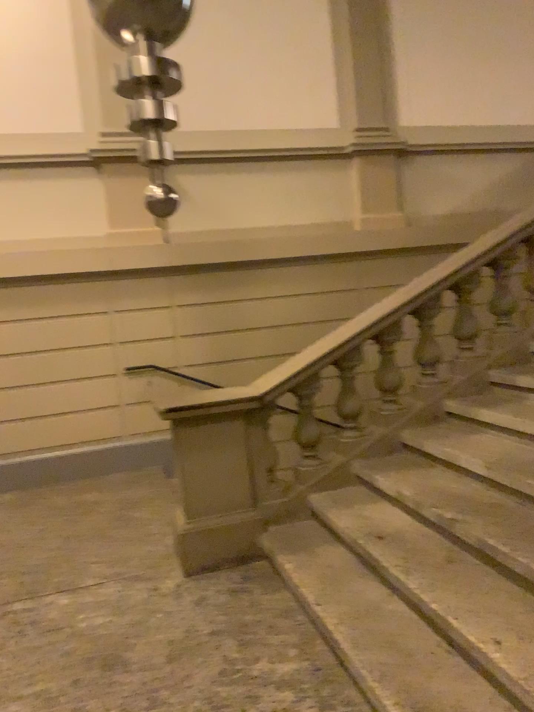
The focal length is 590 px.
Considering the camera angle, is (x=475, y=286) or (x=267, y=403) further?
(x=475, y=286)

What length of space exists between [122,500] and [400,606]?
9.09ft

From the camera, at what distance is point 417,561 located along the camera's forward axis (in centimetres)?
255

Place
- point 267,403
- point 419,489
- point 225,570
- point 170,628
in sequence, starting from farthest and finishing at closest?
point 267,403 > point 225,570 > point 419,489 > point 170,628

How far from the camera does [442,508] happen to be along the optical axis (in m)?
2.78

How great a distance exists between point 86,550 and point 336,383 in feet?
6.24

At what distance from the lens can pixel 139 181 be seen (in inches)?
126

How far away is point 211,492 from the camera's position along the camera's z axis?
134 inches

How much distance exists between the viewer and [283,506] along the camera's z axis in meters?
3.56

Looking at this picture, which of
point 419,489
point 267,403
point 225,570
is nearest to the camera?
point 419,489

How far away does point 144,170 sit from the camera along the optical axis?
3.23 m

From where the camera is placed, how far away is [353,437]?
371 centimetres

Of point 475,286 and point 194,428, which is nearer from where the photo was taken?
point 194,428

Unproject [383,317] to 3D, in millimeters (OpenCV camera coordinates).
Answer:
(743, -196, 3719)

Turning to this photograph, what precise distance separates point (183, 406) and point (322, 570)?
45.4 inches

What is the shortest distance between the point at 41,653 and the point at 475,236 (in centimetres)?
338

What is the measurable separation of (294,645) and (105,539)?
1.82m

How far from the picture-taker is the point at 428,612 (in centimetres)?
219

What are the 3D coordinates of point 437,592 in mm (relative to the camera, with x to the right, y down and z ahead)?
(661, 945, 2287)

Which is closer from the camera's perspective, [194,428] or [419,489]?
[419,489]

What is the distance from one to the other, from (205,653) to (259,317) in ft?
6.32

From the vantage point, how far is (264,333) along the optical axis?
3.72 m

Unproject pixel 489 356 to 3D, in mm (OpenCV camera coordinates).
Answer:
(1494, 52, 3945)
